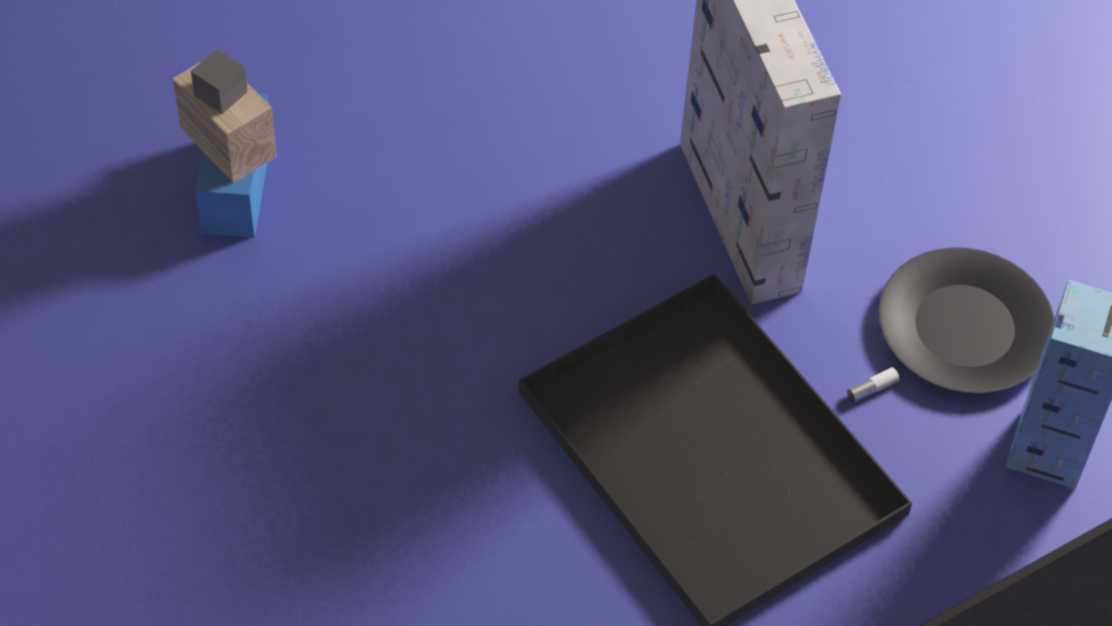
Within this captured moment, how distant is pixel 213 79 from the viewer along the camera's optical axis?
2.25m

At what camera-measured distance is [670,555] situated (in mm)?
2174

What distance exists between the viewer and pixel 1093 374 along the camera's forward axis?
208.5 centimetres

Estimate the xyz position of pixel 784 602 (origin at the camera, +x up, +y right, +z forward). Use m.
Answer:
(-0.258, 0.204, 2.153)

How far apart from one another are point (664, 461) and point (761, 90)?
354mm

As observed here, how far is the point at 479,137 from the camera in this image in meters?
2.45

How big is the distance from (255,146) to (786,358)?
542mm

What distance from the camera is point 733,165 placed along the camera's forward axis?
2283 mm

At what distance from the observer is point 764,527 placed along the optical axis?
7.196 feet

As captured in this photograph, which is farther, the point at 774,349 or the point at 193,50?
the point at 193,50

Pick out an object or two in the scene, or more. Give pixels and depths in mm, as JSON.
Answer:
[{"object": "box", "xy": [1068, 389], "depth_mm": 2115}, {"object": "tray", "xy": [713, 451], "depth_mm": 2238}]

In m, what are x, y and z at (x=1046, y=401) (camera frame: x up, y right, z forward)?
(-0.078, 0.434, 2.139)

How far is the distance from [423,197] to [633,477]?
1.246 ft

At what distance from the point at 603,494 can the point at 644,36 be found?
1.851ft

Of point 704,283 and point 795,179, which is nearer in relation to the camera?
point 795,179

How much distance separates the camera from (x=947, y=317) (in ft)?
7.65

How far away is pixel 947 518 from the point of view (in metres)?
2.21

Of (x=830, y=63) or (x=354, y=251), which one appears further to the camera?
(x=830, y=63)
